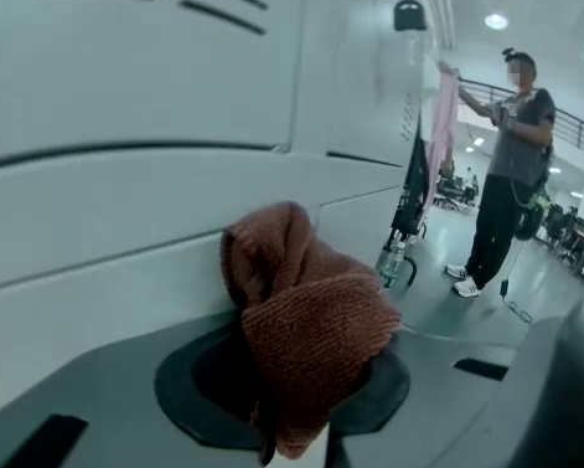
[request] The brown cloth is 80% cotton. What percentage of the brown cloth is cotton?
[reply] 80%
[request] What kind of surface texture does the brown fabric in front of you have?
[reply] Ribbed, nubbly texture
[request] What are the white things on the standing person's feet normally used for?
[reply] Protecting feet while walking
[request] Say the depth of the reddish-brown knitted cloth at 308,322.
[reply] 7.1 centimeters.
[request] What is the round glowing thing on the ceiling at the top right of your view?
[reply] A ceiling light
